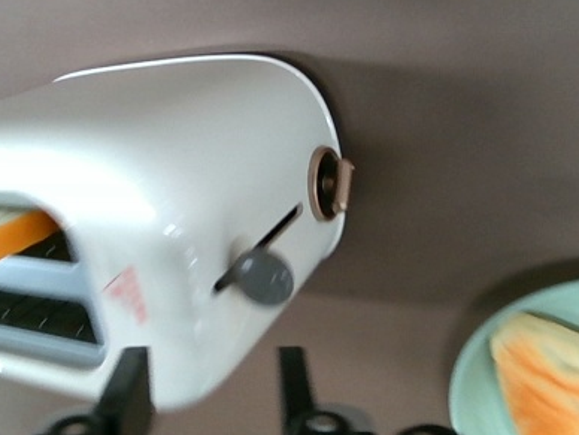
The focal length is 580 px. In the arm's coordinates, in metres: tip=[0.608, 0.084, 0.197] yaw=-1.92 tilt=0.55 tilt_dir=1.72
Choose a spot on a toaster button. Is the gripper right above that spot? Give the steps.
Toaster button: pixel (263, 277)
Spot straight below the gripper: (406, 140)
Offset right in the picture ~ -0.016 m
Offset up in the picture ~ -0.011 m
Picture right, in the arm's axes = (cos(yaw), sin(yaw)) = (cos(-1.92), sin(-1.92)) = (-0.342, -0.940)
Picture up, in the arm's axes = (-sin(yaw), cos(yaw)) = (0.940, -0.342)
Move = offset right * picture right + offset up * picture up = -0.016 * (-0.342, -0.940) + (-0.011) * (0.940, -0.342) = (-0.005, 0.019) m
Target = tip + move = (0.608, 0.084) + (-0.005, 0.019) = (0.603, 0.103) m
Distance to move = sqrt((-0.005)**2 + 0.019**2) = 0.01965 m
Lined up (within 0.02 m)? 0.01965 < 0.02, so yes
